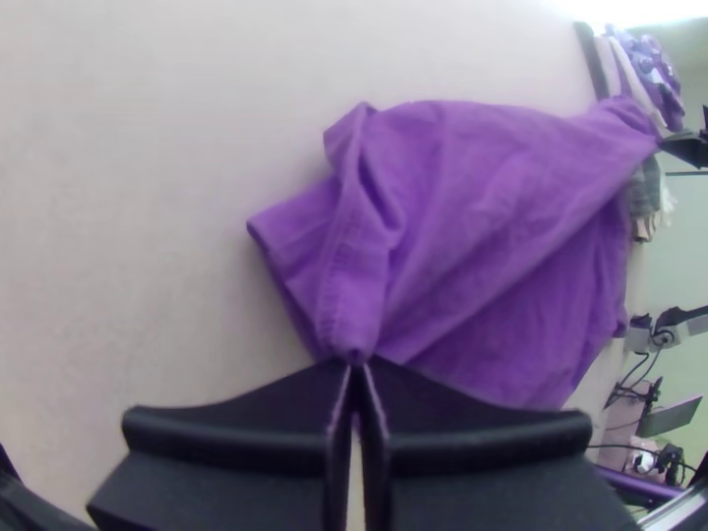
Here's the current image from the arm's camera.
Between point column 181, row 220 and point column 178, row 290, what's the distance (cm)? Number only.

2.9

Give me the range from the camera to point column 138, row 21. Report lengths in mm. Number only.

103

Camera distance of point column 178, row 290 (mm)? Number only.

126

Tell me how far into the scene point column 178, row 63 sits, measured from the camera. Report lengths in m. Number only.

0.117

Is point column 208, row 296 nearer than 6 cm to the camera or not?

No.

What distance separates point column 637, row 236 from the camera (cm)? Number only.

44.4

